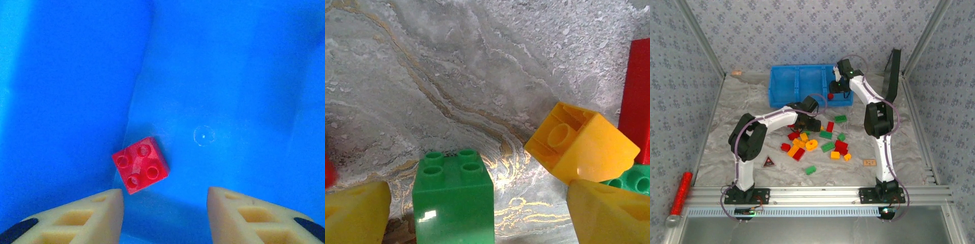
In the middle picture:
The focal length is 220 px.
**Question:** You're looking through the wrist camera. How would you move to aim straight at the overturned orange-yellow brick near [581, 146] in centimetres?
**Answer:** right by 4.3, up by 2.0

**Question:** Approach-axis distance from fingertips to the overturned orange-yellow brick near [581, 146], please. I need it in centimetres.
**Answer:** 0.6

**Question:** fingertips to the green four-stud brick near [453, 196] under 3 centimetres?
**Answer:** yep

